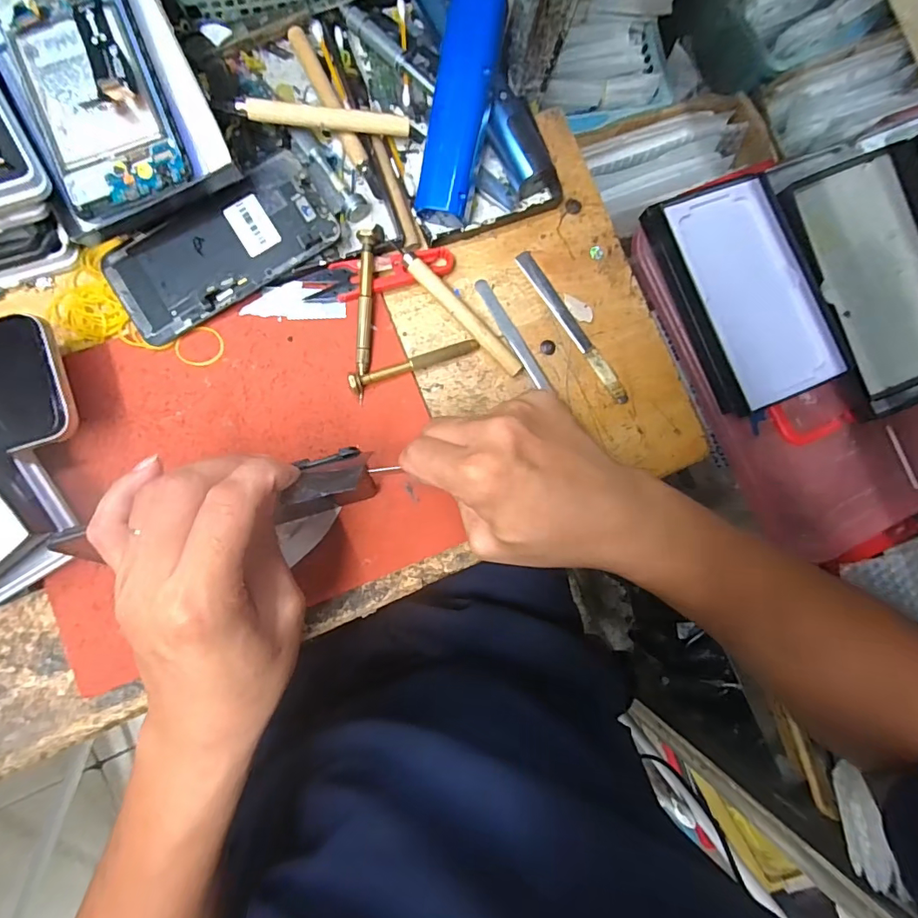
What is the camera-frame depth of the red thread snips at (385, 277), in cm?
32.6
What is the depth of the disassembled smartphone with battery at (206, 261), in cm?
30.8
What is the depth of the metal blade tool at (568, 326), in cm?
34.7
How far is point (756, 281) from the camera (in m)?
0.36
